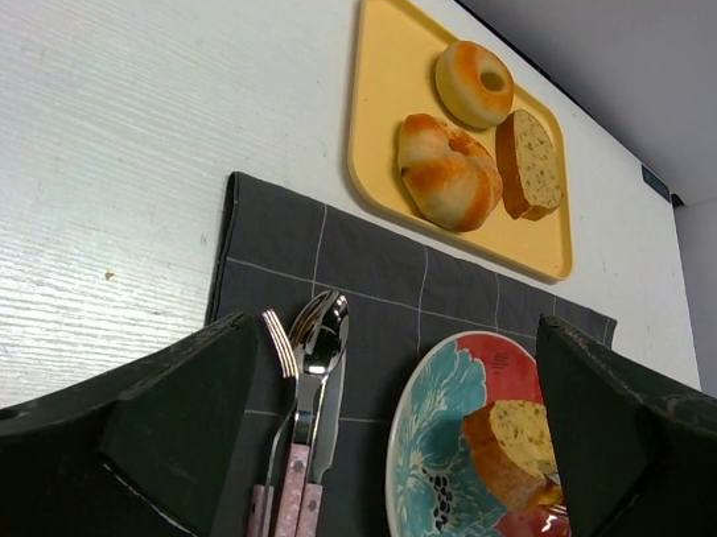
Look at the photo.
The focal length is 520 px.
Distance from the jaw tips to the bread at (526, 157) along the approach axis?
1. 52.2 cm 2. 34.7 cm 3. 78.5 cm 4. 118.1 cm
2

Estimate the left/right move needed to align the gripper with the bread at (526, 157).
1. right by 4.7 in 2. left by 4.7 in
1

